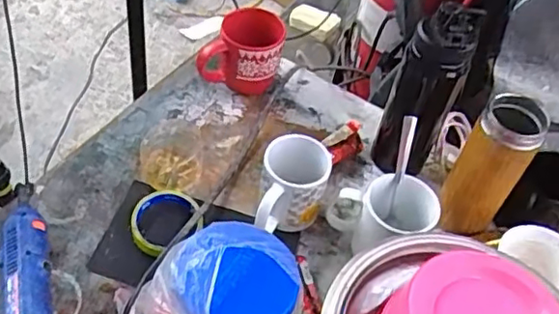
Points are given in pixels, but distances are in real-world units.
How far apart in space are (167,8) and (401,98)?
168.6 cm

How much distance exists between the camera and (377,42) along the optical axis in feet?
5.606

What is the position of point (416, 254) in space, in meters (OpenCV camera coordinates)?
(0.136, 0.097, 0.635)

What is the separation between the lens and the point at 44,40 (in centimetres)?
208.9

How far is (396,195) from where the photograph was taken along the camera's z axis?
2.474ft

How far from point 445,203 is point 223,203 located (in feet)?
0.892

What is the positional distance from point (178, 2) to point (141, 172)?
1.663 meters

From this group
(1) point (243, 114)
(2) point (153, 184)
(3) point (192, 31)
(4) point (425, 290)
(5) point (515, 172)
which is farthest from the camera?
(3) point (192, 31)

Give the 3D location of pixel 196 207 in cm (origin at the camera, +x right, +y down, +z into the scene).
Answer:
(-10.5, 6.3, 76.9)

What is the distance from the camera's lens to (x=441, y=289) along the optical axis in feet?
1.835

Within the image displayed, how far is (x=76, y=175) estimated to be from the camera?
2.596 ft

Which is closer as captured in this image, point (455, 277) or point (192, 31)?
point (455, 277)

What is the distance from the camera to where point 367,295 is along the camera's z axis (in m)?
0.603

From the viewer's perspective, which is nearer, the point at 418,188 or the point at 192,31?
the point at 418,188

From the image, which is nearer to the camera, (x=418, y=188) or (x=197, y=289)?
(x=197, y=289)

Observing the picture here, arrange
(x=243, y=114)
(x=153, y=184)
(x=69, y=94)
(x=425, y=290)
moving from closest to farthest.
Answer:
(x=425, y=290)
(x=153, y=184)
(x=243, y=114)
(x=69, y=94)

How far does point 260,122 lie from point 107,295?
33.5cm

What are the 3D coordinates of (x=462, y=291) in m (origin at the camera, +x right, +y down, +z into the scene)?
(0.158, 0.116, 0.558)

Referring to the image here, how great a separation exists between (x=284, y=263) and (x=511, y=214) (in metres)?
0.356

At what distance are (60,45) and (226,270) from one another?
1749 millimetres

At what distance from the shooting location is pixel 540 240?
2.367 ft

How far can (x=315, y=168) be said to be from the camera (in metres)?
0.727

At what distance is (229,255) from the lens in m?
0.592
